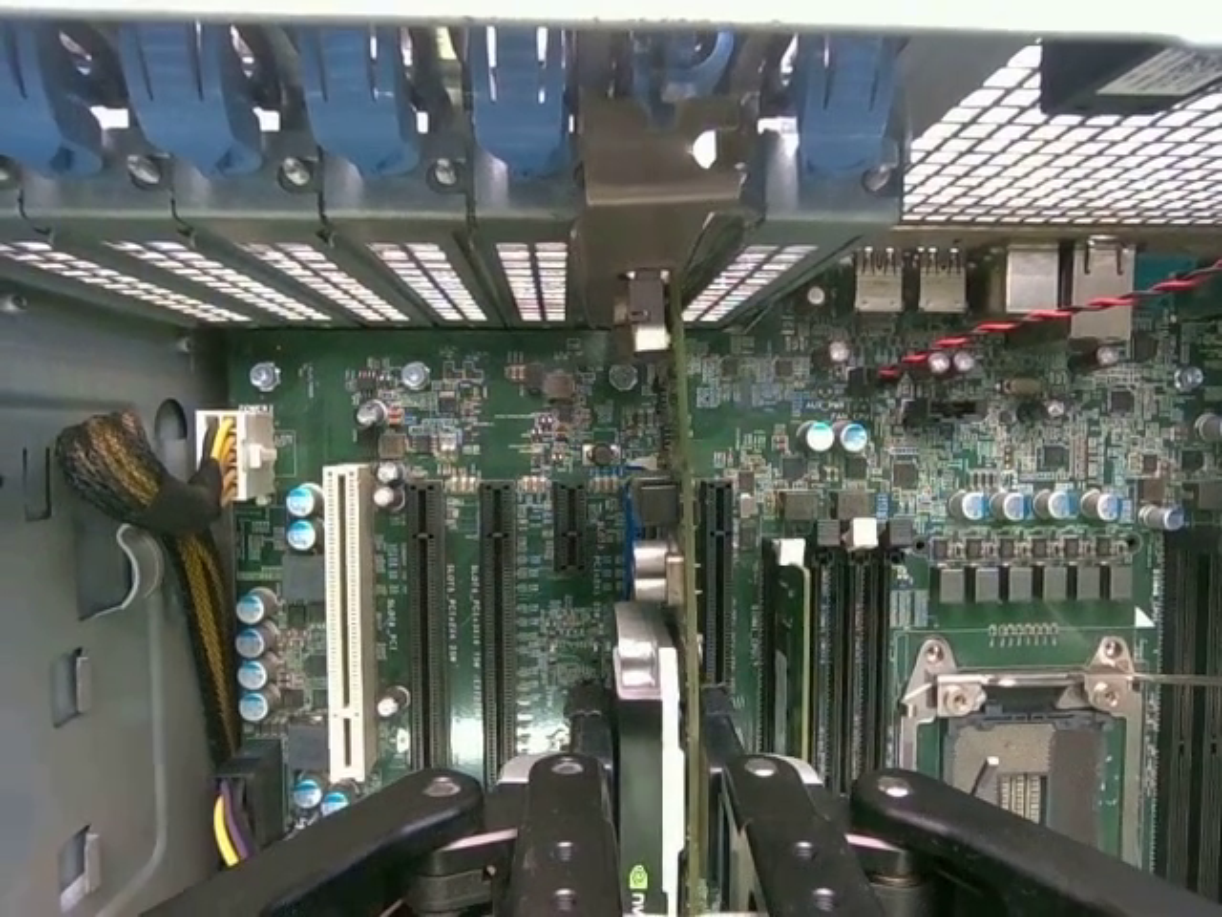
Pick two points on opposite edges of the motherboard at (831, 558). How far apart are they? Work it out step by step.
Actual size ≈ 28.3 cm
Endpoints: (236, 530), (1190, 575)
Size in the image = √((1190 − 236)² + (575 − 530)²) = 955 px
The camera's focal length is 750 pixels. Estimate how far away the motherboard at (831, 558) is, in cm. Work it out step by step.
Distance = focal length × actual size ÷ size in the image = 750 × 28.3 ÷ 955 = 22.2 cm
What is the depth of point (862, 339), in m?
0.218
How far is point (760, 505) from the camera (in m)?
0.219
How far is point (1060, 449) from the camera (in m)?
0.224
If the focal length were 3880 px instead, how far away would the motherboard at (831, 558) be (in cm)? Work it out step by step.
Distance = focal length × actual size ÷ size in the image = 3880 × 28.3 ÷ 955 = 115.0 cm
